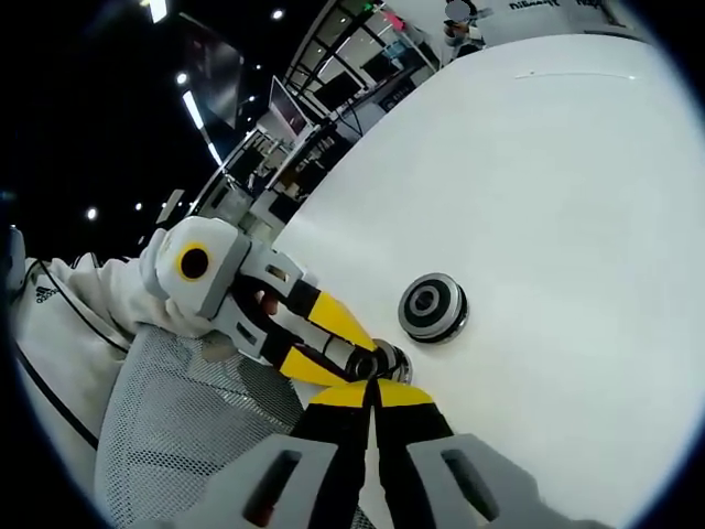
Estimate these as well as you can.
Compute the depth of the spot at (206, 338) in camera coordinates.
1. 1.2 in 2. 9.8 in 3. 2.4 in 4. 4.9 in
2
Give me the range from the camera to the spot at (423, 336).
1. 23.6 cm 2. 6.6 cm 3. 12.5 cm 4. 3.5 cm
3
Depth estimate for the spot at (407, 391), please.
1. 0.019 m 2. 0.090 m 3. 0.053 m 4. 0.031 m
2
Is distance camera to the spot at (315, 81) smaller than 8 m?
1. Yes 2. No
1
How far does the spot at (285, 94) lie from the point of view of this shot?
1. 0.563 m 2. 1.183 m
1
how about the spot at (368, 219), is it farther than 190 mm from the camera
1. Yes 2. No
1
